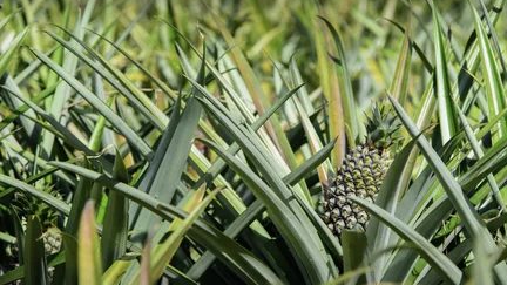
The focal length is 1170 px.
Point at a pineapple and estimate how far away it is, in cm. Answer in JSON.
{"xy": [360, 172], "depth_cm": 222.0}
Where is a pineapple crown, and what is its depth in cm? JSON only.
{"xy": [382, 127], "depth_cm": 224.4}
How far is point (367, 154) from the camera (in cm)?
223.9
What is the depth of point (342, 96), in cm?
256.4
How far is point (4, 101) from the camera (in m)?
2.787
